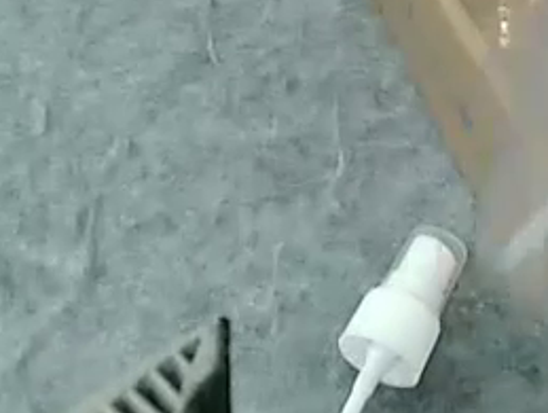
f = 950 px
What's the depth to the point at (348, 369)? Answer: 247 millimeters
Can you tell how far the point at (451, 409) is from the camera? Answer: 239 millimeters
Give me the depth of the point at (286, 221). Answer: 273 millimeters
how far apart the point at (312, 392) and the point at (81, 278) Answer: 75 millimeters
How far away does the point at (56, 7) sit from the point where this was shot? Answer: 333 millimeters
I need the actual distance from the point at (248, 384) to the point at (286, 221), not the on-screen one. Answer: 49 millimeters
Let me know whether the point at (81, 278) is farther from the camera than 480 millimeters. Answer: No
